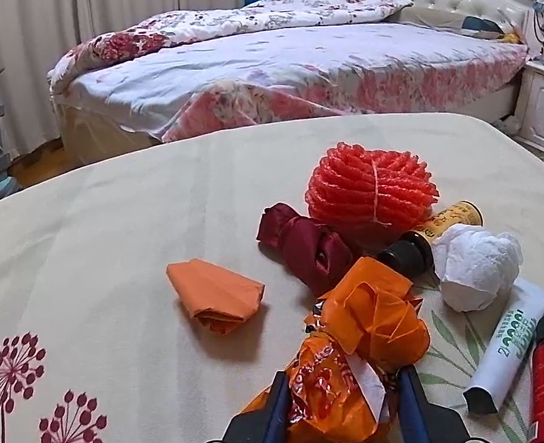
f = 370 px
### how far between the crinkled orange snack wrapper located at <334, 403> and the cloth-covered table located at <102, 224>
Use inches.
9.0 inches.

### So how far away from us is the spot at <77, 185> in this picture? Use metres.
0.322 metres.

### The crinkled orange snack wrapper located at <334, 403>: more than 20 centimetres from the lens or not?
No.

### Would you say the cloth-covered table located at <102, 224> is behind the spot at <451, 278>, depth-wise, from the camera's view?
Yes.

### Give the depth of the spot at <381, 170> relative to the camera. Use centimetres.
18.8 centimetres.

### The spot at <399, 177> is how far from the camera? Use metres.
0.187 metres.

